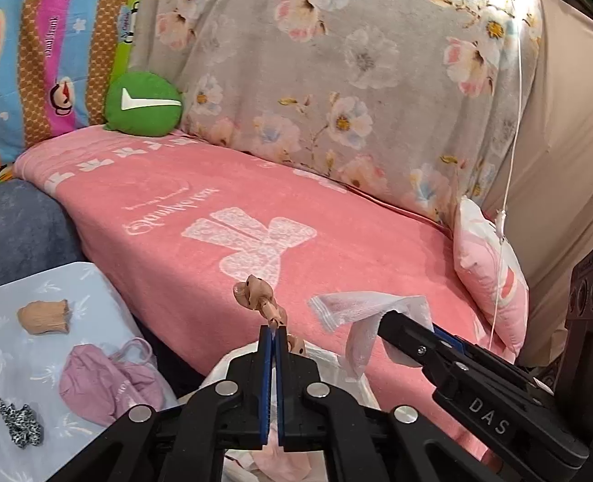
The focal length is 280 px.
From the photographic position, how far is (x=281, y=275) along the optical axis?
497 mm

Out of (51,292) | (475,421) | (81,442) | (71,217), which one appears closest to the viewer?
(475,421)

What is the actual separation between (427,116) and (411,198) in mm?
288

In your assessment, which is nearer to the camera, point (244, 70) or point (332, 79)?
point (332, 79)

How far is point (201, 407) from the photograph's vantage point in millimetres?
64

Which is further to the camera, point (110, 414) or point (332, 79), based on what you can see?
point (332, 79)

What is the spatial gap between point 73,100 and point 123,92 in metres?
0.225

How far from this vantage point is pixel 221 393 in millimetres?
71

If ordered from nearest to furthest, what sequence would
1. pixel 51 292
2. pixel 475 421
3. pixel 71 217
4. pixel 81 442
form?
pixel 475 421 < pixel 81 442 < pixel 51 292 < pixel 71 217

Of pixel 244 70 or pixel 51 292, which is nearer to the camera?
pixel 51 292

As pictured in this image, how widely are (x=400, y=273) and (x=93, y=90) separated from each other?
1.257 meters

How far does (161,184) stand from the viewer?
666 mm

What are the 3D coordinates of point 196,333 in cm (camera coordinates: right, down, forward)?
(-18.4, 17.0, 47.7)

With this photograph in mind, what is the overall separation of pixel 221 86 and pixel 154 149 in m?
0.358

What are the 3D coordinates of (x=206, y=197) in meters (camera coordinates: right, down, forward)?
(-0.221, -0.112, 0.666)

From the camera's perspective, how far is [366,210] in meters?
0.869

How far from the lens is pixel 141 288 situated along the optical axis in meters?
0.498

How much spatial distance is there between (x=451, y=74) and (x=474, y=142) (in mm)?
228

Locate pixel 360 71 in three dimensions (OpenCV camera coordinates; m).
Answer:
(0.212, -0.546, 0.766)

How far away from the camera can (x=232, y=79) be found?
911mm

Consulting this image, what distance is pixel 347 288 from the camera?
1.722 ft

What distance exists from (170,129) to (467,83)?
3.795 feet

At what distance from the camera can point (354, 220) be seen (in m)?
0.782
